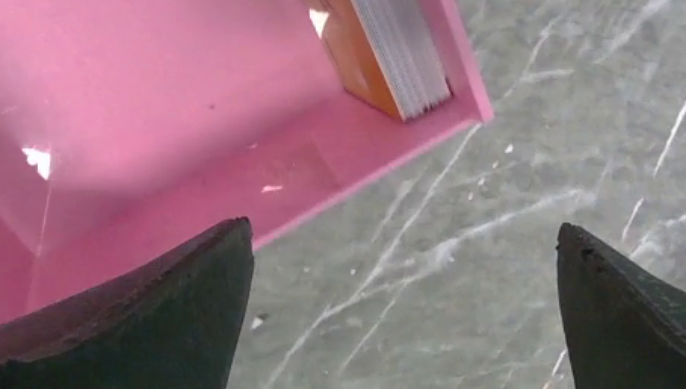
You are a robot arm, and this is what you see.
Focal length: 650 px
Query: Depth reading at pixel <239, 121>? Round it.
Result: 10 inches
Query: For pixel <512, 62> and pixel <163, 220>, how much farther from the camera is the first? Round it.
Result: 2 inches
Query: What's the 3D distance pixel <163, 220> to pixel <570, 88>? Round it.
Result: 8 inches
Query: distance pixel <677, 120> and pixel <162, 177>
Round it.
Result: 10 inches
Query: Find the distance between pixel <677, 120> and the camera. Round it.
Result: 13 inches
